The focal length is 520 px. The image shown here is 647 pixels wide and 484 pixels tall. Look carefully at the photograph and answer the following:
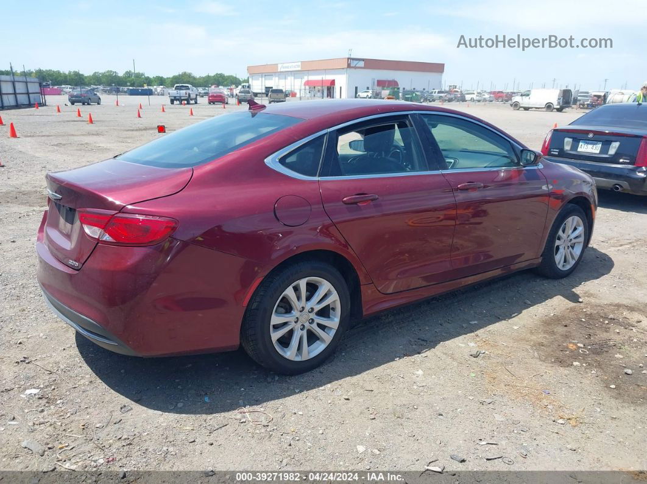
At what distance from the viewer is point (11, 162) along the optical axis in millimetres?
11953

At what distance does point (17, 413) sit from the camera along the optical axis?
117 inches

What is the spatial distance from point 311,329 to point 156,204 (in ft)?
4.16

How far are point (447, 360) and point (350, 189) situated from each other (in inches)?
54.9

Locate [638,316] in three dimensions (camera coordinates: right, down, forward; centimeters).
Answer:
(270, 64, 447)

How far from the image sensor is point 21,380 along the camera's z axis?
329cm

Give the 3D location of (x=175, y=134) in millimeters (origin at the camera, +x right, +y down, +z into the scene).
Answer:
(-1186, -862, 4164)

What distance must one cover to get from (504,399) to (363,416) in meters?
0.91

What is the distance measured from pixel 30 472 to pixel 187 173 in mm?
1748

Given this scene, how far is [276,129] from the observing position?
3506mm

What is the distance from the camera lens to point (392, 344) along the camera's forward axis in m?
3.88

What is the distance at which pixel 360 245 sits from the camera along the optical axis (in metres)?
3.51

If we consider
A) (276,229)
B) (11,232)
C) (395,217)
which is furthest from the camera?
(11,232)

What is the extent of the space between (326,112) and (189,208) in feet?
4.40

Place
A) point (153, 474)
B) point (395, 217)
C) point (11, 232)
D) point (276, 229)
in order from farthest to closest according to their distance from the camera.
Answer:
point (11, 232)
point (395, 217)
point (276, 229)
point (153, 474)

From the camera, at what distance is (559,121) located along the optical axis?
32.6 m

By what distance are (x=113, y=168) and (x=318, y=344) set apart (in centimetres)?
179

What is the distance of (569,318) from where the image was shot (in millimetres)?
4410

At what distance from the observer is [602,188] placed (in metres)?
8.30

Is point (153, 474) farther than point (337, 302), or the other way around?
point (337, 302)

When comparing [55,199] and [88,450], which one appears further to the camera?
[55,199]

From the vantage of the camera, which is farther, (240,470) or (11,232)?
(11,232)

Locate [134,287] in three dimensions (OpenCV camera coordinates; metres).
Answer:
(-1.02, 0.25, 2.79)
